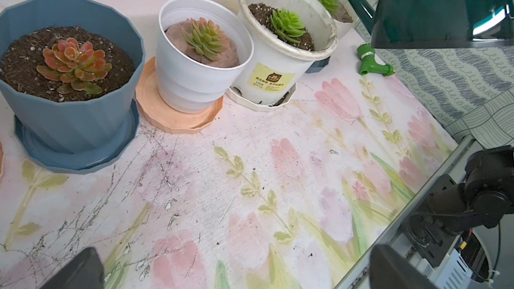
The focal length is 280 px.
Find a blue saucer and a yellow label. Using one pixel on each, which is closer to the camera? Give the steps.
Blue saucer: at (84, 162), depth ~ 33.4 cm
Yellow label: at (270, 80), depth ~ 43.6 cm
Depths: 33.4 < 43.6
Closer: blue saucer
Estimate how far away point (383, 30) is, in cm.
40.2
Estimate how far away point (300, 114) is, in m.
0.521
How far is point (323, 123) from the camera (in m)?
0.529
